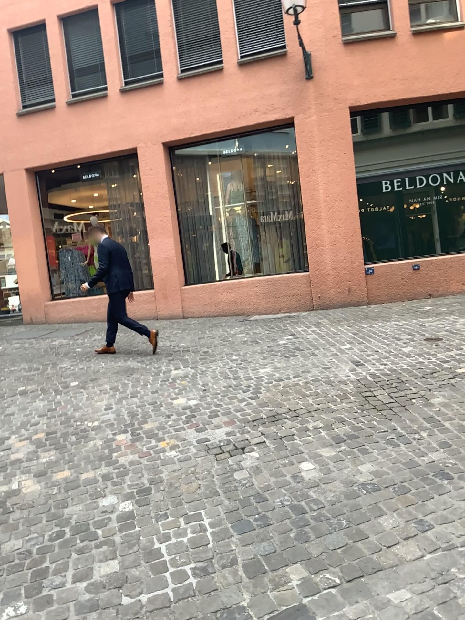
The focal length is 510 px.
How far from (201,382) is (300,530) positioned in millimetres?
2604

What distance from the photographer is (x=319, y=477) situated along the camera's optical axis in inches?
115

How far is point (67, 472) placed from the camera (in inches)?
131

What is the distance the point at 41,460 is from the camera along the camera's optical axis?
358cm

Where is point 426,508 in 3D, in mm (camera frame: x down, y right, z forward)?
(1004, 953, 2504)

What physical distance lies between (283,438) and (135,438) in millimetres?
1099

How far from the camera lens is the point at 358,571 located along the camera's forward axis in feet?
7.02

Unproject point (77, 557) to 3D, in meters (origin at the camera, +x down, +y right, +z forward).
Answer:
(1.20, -0.73, 2.42)

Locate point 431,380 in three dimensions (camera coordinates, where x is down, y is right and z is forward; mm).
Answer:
(656, 1700, 4359)

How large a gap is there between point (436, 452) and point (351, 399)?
1101mm

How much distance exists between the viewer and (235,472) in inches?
122

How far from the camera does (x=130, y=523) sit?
8.73 feet

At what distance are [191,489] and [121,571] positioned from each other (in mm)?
723

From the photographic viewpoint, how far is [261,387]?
4.66 m

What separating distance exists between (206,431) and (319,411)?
34.7 inches

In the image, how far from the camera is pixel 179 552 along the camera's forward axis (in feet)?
7.81

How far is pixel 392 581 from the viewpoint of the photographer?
2.06m
